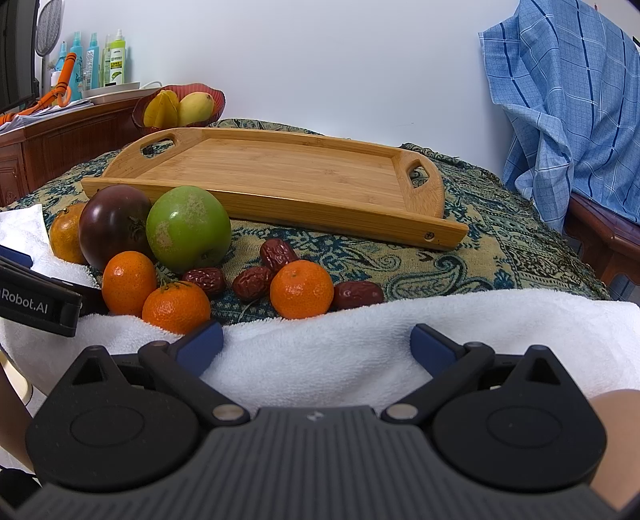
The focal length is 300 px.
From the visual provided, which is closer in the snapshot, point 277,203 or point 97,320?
point 97,320

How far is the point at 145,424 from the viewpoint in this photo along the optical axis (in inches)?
1.84

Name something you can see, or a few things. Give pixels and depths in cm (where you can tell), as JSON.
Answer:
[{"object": "dark purple tomato", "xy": [114, 224], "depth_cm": 16.0}, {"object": "bare bamboo tray", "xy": [280, 172], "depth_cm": 32.2}, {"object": "green apple", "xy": [188, 227], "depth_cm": 16.2}, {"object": "towel", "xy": [439, 316], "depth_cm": 15.4}, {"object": "blue checked cloth", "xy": [568, 100]}]

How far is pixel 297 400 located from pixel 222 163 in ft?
0.982

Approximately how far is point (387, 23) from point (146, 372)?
0.831 meters

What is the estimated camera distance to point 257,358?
0.124 metres

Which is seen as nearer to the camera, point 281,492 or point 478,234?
point 281,492

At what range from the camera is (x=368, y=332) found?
0.142 m

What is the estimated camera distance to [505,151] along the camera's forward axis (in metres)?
0.689

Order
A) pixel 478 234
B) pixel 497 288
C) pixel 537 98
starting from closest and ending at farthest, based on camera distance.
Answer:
pixel 497 288 → pixel 478 234 → pixel 537 98

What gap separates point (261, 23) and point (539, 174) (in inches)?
30.27

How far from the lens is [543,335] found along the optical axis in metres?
0.145

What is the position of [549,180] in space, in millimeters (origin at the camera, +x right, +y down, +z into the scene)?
(468, -152, 451)

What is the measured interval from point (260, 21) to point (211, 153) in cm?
53.8

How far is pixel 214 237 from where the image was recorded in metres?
0.174

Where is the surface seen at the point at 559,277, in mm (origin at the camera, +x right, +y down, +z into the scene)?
(244, 22, 227)

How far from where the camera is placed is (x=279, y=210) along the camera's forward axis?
0.754 feet

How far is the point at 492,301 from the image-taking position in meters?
0.168
